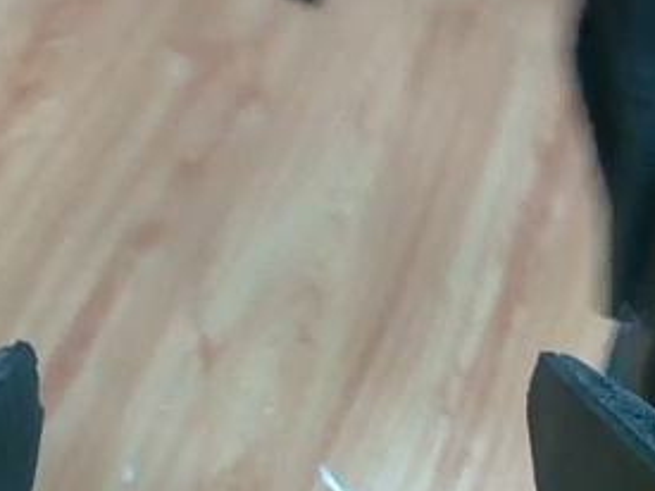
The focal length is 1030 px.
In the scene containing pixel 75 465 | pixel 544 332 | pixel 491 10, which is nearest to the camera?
pixel 75 465

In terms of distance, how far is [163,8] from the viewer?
2.052ft

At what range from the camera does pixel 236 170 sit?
59.0 cm

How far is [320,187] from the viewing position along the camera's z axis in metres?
0.59

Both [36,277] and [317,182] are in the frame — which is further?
[317,182]

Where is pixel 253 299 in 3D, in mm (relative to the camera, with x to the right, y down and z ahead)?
(-40, 29, 559)

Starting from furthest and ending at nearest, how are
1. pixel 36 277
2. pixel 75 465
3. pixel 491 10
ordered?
pixel 491 10, pixel 36 277, pixel 75 465

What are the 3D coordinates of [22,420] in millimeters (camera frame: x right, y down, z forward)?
(-42, 24, 139)

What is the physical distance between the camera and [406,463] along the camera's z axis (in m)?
0.54

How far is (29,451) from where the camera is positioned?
0.465 feet

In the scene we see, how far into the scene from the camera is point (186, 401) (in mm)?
528

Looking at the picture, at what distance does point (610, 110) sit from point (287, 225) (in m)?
0.36

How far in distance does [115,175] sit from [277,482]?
192 millimetres

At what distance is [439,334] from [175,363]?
146 millimetres

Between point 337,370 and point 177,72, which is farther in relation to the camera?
point 177,72

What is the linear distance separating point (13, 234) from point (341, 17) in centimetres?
24.6

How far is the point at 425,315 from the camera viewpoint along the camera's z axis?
0.57 meters

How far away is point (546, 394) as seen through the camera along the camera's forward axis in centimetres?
14.0

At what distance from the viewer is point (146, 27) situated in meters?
0.62

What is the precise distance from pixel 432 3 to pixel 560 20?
0.09m

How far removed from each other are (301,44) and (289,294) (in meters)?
0.17

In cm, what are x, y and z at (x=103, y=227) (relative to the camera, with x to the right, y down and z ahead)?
(-12.2, -1.0, 55.8)

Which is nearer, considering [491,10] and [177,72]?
[177,72]
